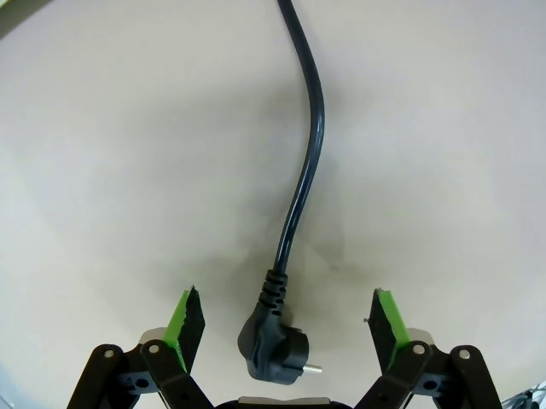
**Question:** I want to know how far the spot at 305,158 is from the small black angled plug located at 270,344.
**Answer:** 4.1 inches

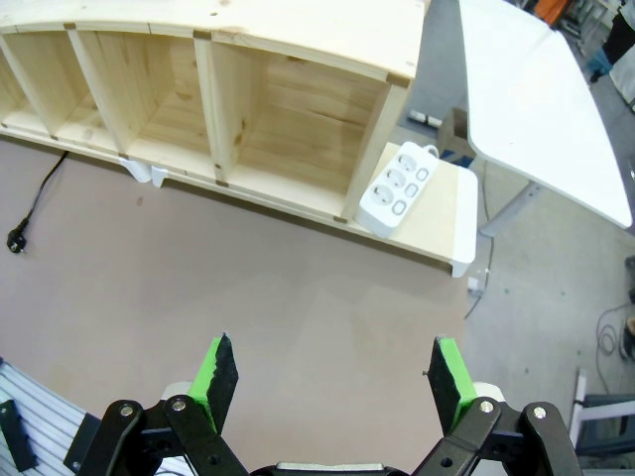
**Question:** I want to know how far the spot at 418,182 is from the spot at 601,173.
**Answer:** 29.6 inches

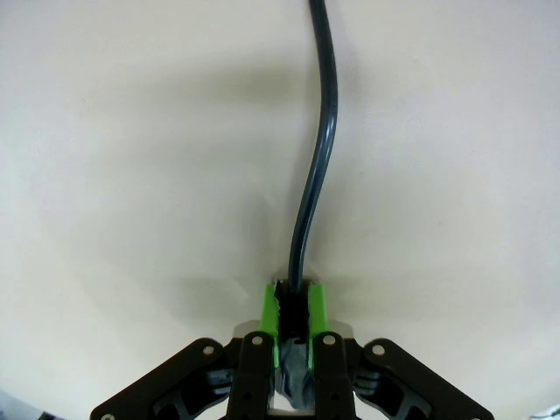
**Question:** I want to know how far the spot at 178,234 is from the spot at 52,122.
**Answer:** 3.7 inches

